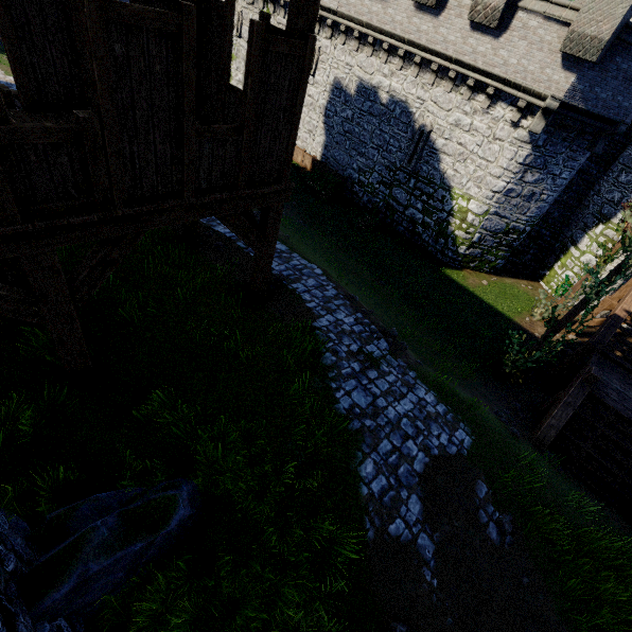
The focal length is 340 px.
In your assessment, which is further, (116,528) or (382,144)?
(382,144)

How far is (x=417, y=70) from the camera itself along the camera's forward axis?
16543 mm

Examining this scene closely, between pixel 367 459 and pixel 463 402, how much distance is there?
382 centimetres

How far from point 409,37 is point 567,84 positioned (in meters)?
7.39

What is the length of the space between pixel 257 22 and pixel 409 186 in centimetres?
1648

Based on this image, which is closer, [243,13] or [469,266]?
[469,266]

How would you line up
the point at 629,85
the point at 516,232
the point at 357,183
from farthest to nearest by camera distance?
the point at 357,183, the point at 516,232, the point at 629,85

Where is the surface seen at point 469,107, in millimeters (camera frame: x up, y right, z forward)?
(9709, 7190, 15684)

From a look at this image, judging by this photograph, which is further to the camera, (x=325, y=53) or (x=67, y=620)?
(x=325, y=53)

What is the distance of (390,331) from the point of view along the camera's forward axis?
30.8 ft

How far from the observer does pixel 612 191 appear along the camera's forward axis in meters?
17.0

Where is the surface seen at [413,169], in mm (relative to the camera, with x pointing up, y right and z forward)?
(8036, 5368, 18502)

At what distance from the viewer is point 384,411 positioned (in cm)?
704

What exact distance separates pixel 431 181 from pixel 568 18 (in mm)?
7622

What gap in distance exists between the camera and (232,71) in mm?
25283

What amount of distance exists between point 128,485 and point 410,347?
28.5 ft

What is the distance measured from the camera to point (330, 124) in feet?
69.6

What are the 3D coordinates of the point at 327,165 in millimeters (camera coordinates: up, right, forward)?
(9830, 790, 22309)

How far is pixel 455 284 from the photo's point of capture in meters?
17.7

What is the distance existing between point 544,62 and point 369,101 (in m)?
8.60

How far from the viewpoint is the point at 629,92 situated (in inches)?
508

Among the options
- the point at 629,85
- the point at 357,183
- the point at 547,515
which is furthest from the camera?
the point at 357,183

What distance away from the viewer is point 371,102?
61.8 ft
